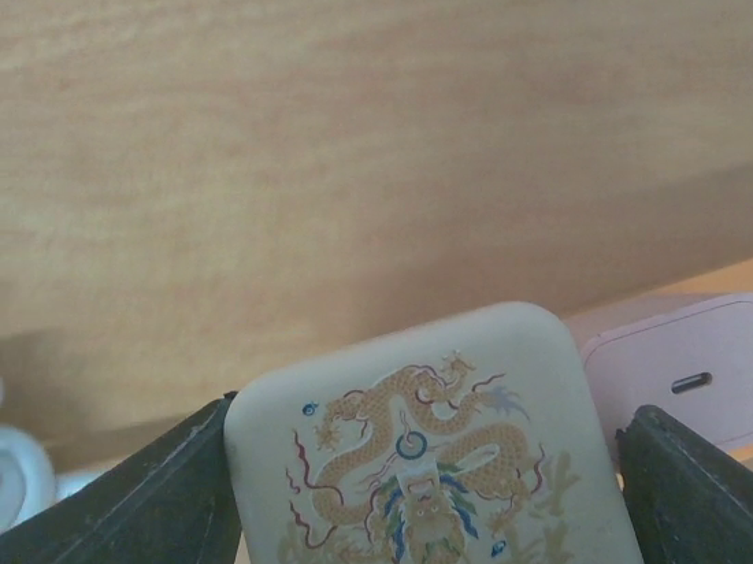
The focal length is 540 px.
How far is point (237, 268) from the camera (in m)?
0.18
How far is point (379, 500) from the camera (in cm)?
7.6
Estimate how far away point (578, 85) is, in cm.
18.8
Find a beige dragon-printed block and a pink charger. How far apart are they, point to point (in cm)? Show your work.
Beige dragon-printed block: at (433, 448), depth ≈ 7.7 cm
Pink charger: at (709, 359), depth ≈ 9.6 cm
Offset in the image plane ≈ 5.0 cm
Depth offset = 9.6 - 7.7 = 1.9 cm
Straight-line distance = √(offset in the image plane² + depth offset²) = √(5.0² + 1.9²) = 5.3 cm
